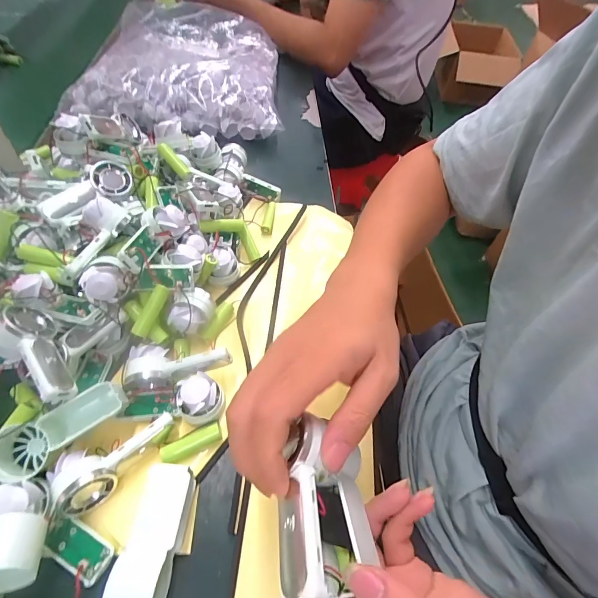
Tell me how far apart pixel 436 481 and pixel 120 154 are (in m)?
0.494

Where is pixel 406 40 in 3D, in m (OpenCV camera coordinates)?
(0.238, -0.573, 0.791)

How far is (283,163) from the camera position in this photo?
616 mm

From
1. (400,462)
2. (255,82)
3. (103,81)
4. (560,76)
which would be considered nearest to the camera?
(560,76)

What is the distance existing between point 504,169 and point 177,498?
1.162 feet

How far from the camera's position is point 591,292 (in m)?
0.225

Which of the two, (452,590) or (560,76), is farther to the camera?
(560,76)

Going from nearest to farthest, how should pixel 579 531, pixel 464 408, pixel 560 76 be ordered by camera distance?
pixel 560 76
pixel 579 531
pixel 464 408

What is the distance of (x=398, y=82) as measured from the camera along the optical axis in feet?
2.814

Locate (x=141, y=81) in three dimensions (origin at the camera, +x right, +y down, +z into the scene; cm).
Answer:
(-22.9, -31.5, 51.7)

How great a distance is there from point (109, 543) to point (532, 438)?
333 mm

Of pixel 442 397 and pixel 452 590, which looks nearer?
pixel 452 590

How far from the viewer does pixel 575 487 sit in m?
0.251

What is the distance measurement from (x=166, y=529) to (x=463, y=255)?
1363mm

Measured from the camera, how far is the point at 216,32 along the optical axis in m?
0.653

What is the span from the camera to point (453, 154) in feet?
1.091

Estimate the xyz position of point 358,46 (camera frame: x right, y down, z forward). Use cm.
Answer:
(13.2, -56.3, 79.6)

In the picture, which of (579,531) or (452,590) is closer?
(452,590)

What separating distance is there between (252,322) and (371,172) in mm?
886

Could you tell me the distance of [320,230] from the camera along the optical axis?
46.2 cm

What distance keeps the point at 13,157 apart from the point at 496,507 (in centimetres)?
65.2

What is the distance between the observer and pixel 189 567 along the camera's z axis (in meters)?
0.262

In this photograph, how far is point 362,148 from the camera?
964 millimetres
